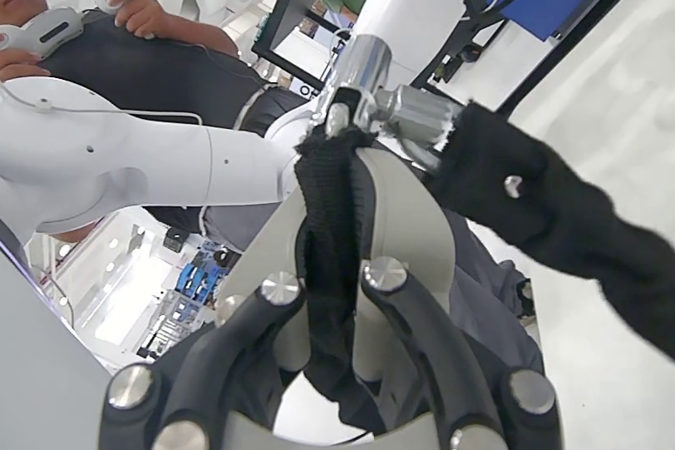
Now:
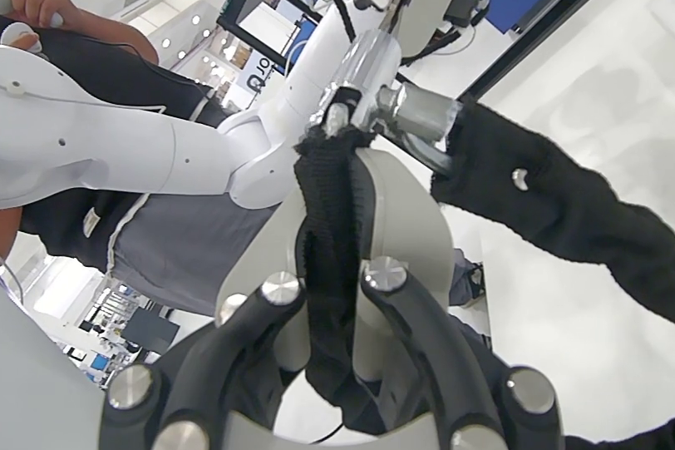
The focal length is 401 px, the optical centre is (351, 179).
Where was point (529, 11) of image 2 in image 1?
[570, 15]
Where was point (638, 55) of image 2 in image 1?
out of view
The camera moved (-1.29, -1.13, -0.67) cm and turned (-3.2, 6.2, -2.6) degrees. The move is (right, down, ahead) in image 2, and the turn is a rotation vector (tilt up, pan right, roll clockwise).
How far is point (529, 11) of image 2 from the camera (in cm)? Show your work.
Match in image 1: (570, 15)
Lens distortion: small
Without the rotation = (570, 15) rotated by (3.2, -6.2, 2.6) degrees = (528, 7)
Shift in y = 7 - 11 = -4 px, too small to triangulate
Depth by eye ~ 157.7 cm
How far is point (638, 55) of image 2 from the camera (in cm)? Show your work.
Match in image 1: out of view, so can't triangulate
Depth by eye ~ 44.6 cm
